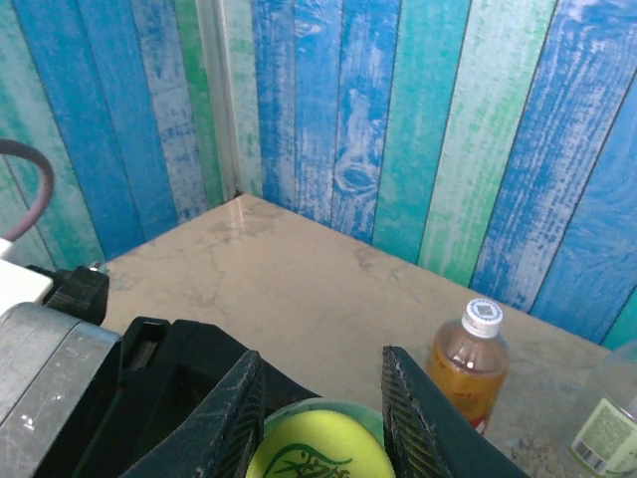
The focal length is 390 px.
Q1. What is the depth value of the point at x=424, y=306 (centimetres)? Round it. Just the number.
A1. 59

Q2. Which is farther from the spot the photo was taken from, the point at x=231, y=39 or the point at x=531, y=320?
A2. point at x=231, y=39

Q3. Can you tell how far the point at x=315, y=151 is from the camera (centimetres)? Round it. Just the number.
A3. 73

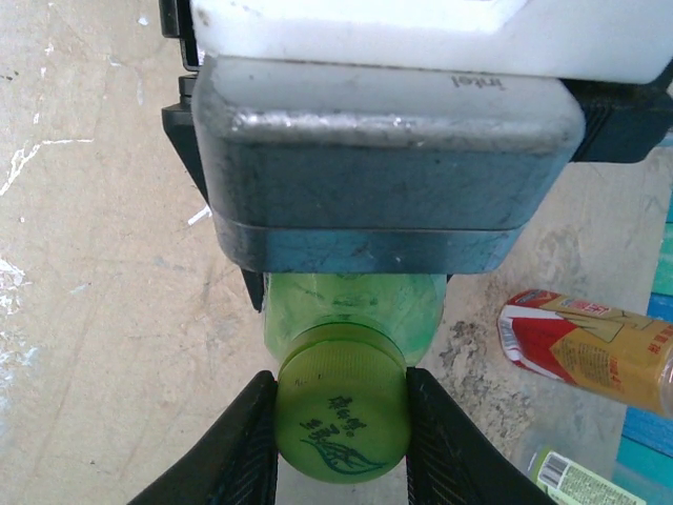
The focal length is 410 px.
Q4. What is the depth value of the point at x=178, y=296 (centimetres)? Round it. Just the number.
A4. 25

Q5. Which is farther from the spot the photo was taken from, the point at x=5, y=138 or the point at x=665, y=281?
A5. point at x=665, y=281

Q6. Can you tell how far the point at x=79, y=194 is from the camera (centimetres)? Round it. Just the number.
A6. 22

